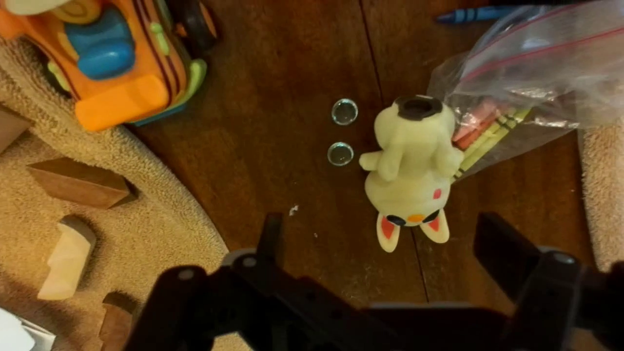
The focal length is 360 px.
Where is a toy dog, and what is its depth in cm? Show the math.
Pixel: (412, 168)
Endpoints: (365, 182), (461, 161)
Size in pixels = sqrt((461 - 365)**2 + (182 - 161)**2) = 98 px
True size ~ 6.6 cm
Distance = focal length * true size / size in pixels = 360 * 6.6 / 98 = 24.2 cm
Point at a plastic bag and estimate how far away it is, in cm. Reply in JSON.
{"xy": [532, 88], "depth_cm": 21.8}
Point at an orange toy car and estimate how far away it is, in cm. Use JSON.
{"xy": [111, 42], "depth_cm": 18.0}
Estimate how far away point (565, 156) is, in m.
0.291
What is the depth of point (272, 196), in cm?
28.2
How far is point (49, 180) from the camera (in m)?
0.231
